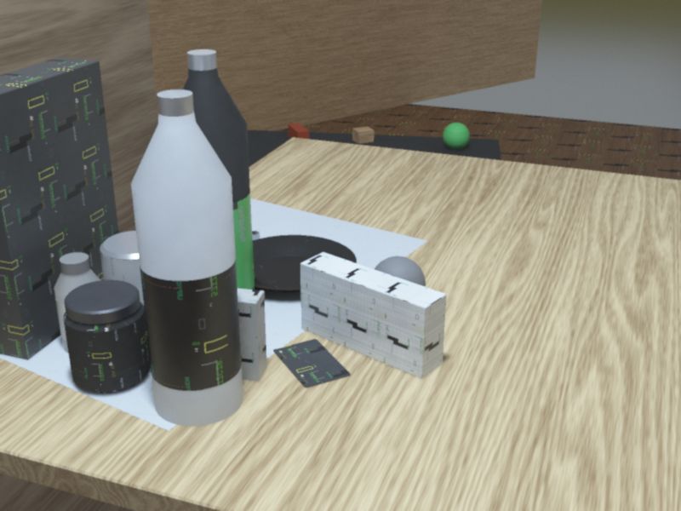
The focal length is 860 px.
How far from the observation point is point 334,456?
779 mm

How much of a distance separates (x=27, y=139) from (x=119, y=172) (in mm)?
832

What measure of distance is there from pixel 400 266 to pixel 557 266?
26.9 cm

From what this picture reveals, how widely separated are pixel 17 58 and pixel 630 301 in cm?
101.0

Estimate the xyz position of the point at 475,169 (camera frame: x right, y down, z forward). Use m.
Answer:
(0.240, -0.153, 1.520)

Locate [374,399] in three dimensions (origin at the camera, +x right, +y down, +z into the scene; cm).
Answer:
(3.4, 14.5, 86.2)

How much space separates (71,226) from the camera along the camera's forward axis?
3.173ft

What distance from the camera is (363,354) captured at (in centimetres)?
94.0

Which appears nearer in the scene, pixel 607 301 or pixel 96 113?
pixel 96 113

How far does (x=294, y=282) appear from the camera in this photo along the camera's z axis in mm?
1094

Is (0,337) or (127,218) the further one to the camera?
(127,218)

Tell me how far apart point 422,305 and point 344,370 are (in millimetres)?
116

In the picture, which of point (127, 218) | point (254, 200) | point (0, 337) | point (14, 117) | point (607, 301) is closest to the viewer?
point (14, 117)

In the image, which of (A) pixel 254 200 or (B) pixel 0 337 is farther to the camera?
(A) pixel 254 200

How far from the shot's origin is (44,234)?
36.36 inches

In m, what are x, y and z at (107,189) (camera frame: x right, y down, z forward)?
(-0.278, -0.079, 1.023)

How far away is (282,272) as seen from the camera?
1.122 m

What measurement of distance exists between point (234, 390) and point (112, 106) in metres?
0.974

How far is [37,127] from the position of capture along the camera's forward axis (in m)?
0.887

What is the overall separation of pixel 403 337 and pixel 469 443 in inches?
5.60

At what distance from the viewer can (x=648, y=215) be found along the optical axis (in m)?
1.320

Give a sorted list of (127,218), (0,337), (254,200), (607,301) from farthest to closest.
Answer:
(127,218), (254,200), (607,301), (0,337)

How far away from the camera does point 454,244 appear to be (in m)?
1.217
